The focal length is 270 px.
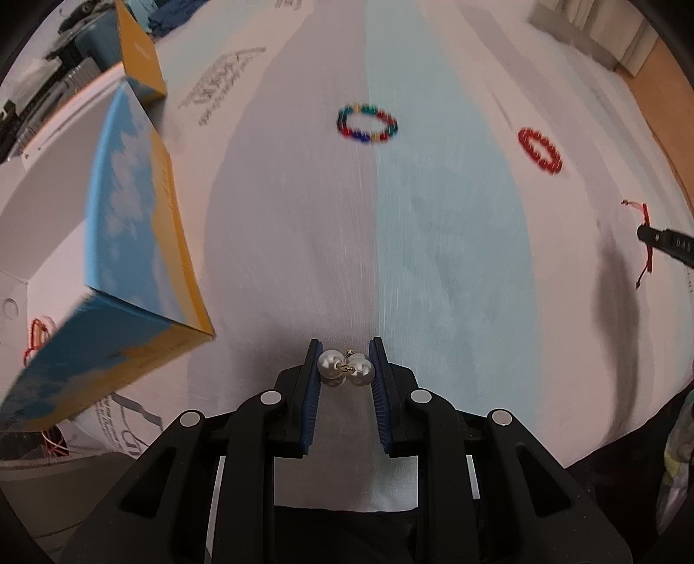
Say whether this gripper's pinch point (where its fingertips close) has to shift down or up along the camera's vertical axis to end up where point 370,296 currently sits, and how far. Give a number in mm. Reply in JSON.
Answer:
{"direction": "up", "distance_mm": 27}

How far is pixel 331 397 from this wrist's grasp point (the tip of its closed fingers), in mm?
58

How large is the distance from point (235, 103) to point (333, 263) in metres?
0.259

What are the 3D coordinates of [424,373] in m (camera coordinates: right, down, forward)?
(0.057, 0.062, 0.176)

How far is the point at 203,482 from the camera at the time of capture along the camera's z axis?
0.048 m

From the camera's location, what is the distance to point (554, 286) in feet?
0.639

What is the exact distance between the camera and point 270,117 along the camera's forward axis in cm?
24.6

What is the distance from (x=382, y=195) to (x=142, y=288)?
0.617 feet

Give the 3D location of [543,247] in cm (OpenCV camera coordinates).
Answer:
(19.3, -3.7, 20.5)

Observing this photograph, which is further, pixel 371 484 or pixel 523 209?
pixel 523 209

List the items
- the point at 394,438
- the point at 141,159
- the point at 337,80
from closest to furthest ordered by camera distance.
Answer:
the point at 394,438 → the point at 141,159 → the point at 337,80

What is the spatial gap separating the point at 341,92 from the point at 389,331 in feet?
0.927

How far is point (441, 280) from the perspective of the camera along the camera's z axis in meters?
0.195

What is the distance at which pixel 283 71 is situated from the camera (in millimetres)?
286

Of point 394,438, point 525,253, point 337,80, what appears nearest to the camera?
point 394,438

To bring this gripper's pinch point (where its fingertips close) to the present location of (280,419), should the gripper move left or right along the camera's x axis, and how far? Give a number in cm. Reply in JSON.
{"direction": "left", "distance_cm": 1.9}

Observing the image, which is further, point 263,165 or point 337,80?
point 337,80

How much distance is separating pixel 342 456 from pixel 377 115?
1.054ft

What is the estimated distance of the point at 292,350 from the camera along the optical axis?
17.9cm

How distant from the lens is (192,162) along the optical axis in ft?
0.740

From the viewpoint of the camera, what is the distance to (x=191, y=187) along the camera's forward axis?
0.710ft

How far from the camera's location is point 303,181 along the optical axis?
0.710 ft

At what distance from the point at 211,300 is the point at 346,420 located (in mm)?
133

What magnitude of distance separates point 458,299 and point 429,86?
29.8 cm

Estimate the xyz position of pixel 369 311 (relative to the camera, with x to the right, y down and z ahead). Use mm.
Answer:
(17, 18, 187)

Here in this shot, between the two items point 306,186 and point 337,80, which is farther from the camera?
point 337,80

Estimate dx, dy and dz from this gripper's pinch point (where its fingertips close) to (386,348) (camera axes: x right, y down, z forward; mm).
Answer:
(29, 9, 50)
